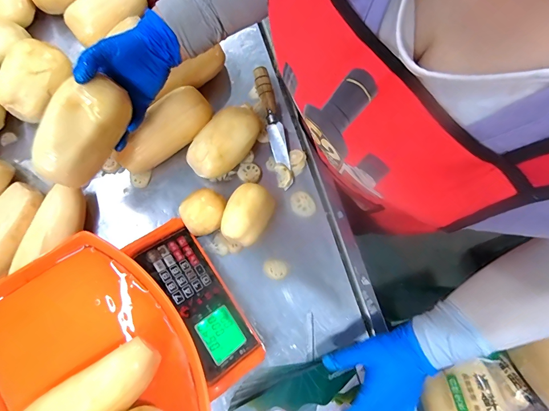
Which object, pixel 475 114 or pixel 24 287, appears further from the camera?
pixel 24 287

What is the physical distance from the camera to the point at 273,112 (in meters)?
0.518

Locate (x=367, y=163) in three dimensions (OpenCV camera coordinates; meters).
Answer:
(0.074, -0.034, 0.263)

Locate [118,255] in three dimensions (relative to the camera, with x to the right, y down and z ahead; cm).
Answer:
(-19.1, 6.1, 37.9)

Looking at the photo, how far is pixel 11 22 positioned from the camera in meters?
0.499

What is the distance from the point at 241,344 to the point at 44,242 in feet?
1.017

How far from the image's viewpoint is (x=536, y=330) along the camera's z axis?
0.346m

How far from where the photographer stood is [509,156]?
0.610 feet

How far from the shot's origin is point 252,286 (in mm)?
492

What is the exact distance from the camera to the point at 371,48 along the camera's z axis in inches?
8.22

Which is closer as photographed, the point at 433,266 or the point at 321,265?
the point at 321,265

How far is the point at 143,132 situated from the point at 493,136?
40.9 centimetres

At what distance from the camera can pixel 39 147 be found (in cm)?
35.9

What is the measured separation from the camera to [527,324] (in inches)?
13.73

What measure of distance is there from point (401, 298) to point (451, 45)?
136.1cm

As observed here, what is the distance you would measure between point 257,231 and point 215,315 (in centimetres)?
12.9

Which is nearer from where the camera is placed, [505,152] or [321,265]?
[505,152]

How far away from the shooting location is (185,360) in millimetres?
362

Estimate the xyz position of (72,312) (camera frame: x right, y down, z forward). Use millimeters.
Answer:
(-240, 127, 366)

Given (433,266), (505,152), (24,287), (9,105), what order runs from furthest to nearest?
(433,266) → (9,105) → (24,287) → (505,152)

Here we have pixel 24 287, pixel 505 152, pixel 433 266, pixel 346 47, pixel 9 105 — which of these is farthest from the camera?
pixel 433 266

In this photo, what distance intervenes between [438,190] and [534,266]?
220 millimetres

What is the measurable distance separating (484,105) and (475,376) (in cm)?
48.4
